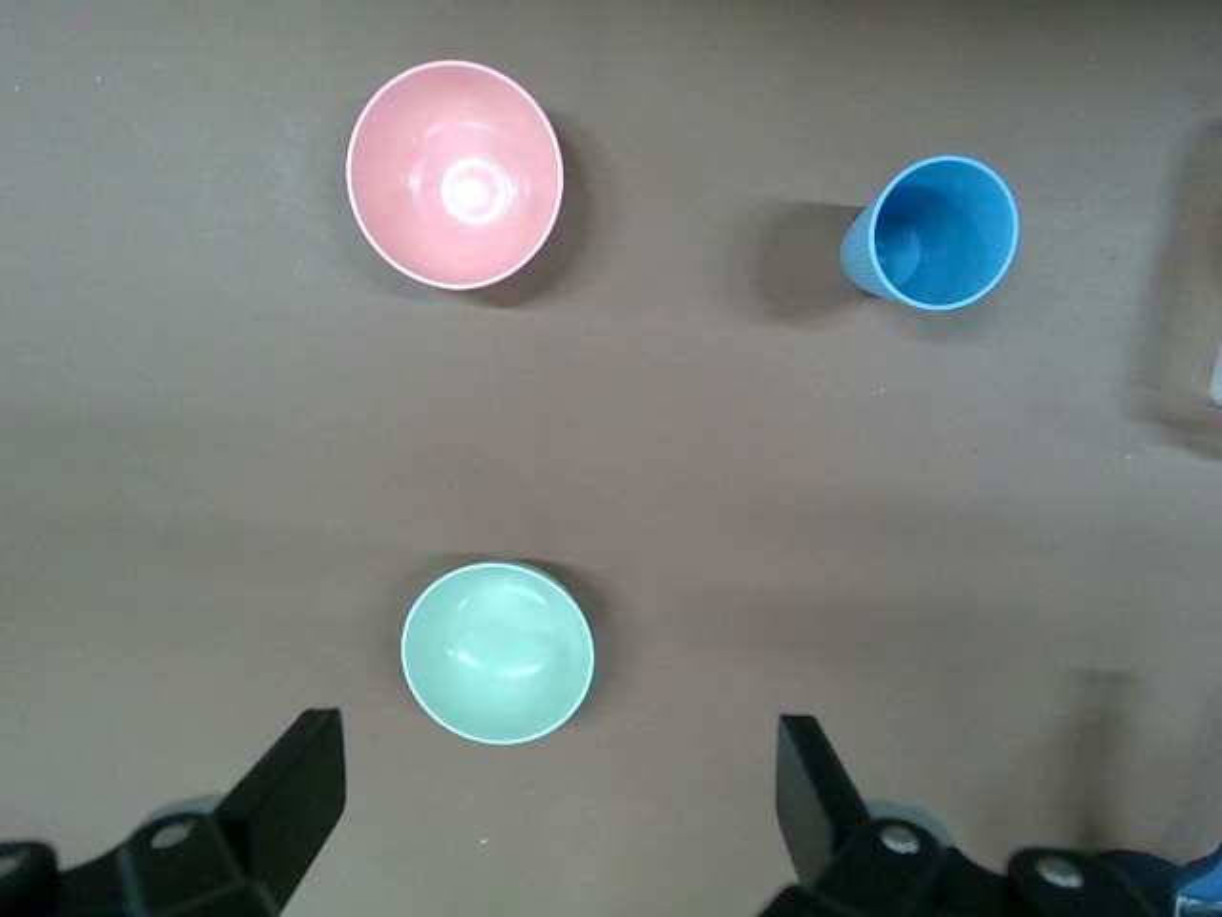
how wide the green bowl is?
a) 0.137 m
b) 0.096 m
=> a
